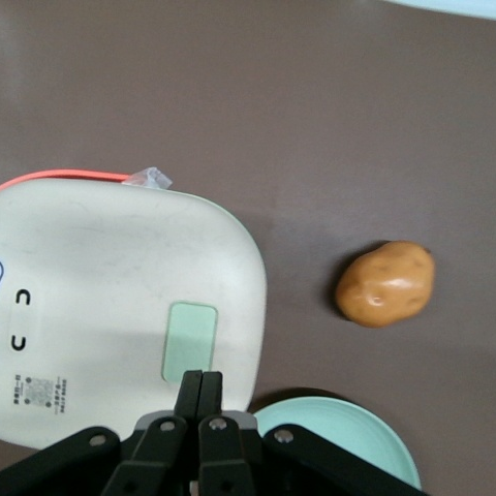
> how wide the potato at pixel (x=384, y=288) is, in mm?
Close to 64 mm.
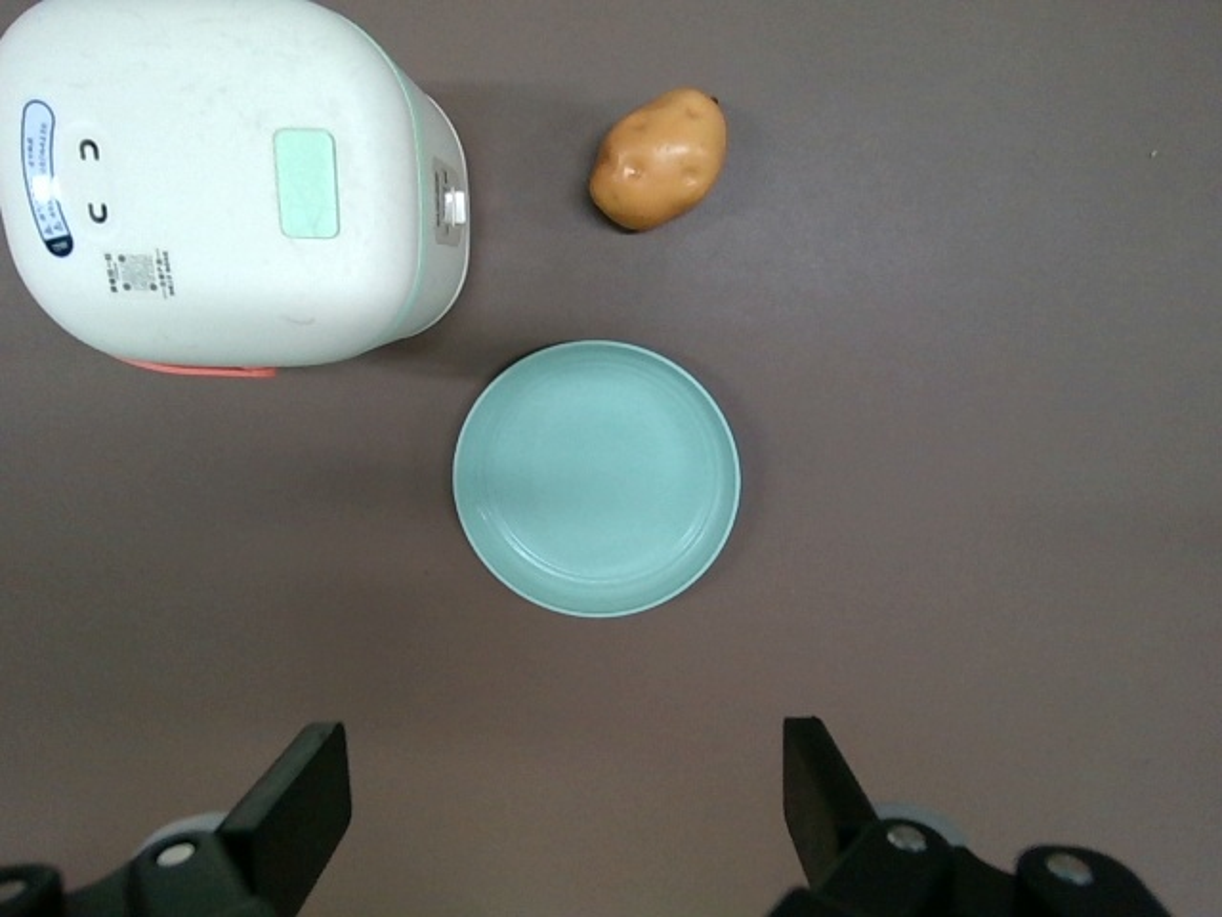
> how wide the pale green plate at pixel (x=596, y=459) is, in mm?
Close to 197 mm.
